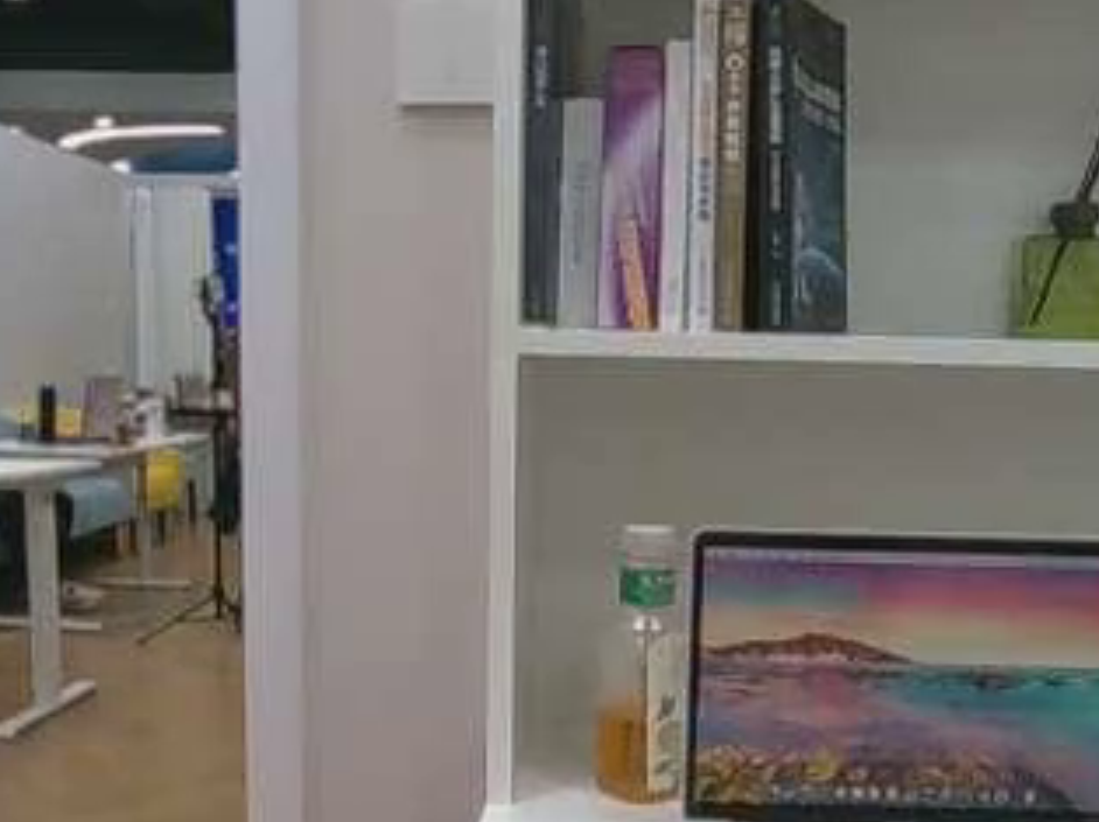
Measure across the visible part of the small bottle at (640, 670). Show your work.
Physical span: about 19.5 cm
Edges: (640, 526), (640, 802)
Span in pixels = 802 - 526 = 276 px
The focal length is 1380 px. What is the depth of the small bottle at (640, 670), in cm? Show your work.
Depth = focal length * physical span / span in pixels = 1380 * 19.5 / 276 = 97.5 cm
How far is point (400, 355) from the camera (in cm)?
116.5
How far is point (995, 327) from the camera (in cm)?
112.5
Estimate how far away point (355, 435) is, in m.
1.177
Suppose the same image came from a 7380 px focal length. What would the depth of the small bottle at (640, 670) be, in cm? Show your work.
Depth = focal length * physical span / span in pixels = 7380 * 19.5 / 276 = 521.4 cm
